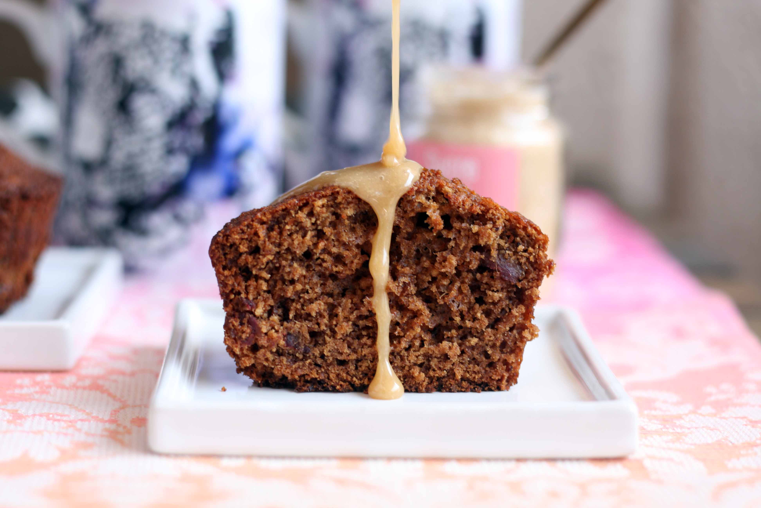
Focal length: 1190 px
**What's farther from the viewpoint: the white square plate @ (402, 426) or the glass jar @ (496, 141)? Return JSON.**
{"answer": "glass jar"}

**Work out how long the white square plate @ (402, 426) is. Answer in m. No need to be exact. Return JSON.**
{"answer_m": 0.12}

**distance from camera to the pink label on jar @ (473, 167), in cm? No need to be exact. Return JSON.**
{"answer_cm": 43}

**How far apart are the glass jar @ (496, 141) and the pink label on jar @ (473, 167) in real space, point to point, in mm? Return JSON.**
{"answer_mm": 13}

